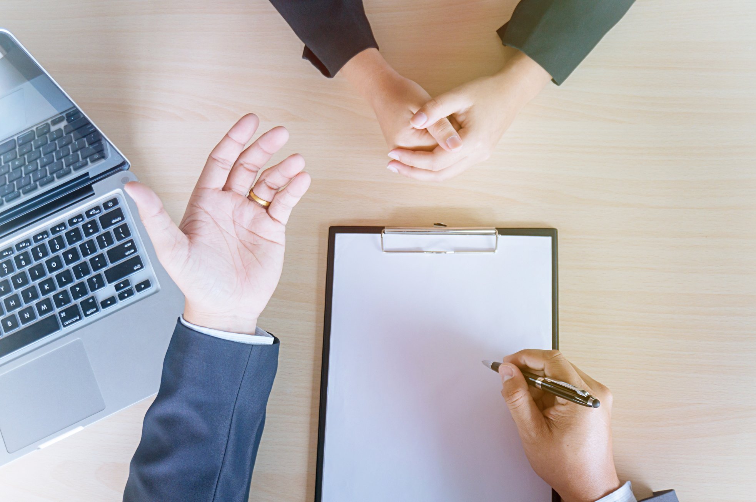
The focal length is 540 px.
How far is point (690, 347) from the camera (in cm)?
52.4
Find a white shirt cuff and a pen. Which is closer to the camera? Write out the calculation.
White shirt cuff: at (234, 336), depth ≈ 51.5 cm
Pen: at (553, 386), depth ≈ 46.0 cm
Comparison: 46.0 < 51.5
Closer: pen
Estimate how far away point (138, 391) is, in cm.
55.2
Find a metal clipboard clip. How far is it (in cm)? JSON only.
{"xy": [439, 232], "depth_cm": 55.5}
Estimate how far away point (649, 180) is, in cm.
55.4
